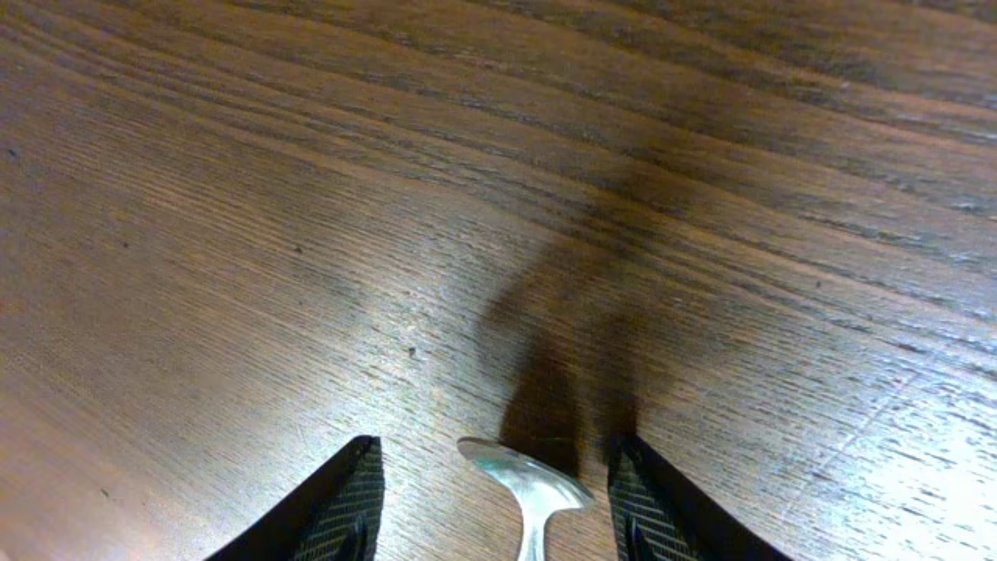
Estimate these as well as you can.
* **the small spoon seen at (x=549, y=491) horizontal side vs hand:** right
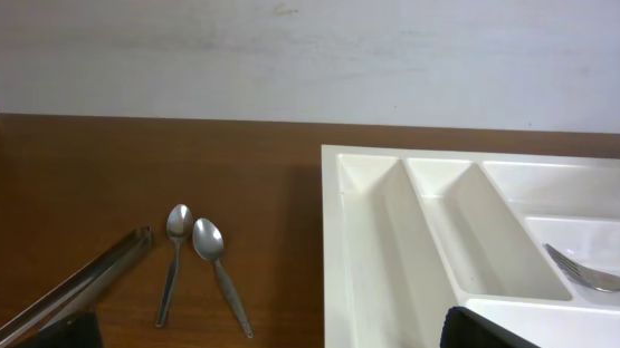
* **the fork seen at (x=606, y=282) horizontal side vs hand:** right
